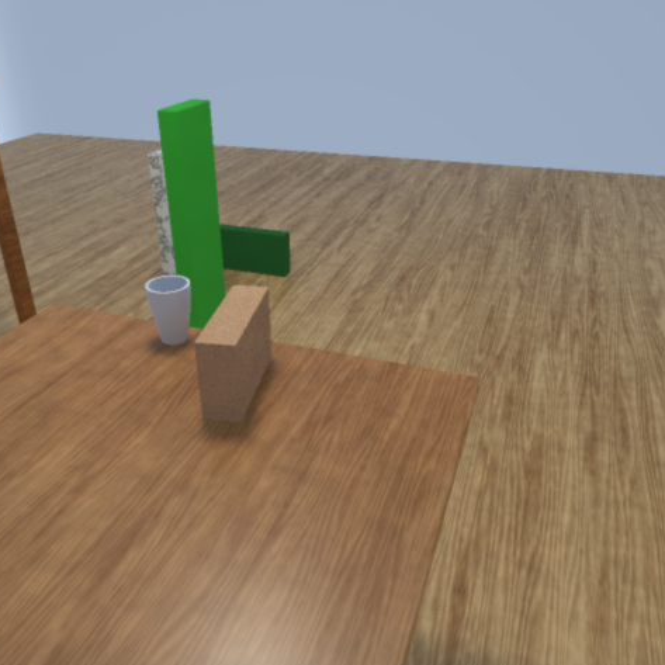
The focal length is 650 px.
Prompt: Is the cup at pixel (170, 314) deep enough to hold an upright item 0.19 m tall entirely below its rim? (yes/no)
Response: No

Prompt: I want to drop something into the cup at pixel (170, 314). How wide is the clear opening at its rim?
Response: Approximately 0.08 m

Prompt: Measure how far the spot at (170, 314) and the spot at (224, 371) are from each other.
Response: Approximately 0.29 m

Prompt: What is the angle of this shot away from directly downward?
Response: Approximately 62°

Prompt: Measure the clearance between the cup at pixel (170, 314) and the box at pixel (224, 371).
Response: Approximately 0.11 m

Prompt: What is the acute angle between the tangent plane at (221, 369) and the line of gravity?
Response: Approximately 0°

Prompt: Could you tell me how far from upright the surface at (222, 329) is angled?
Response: Approximately 90°

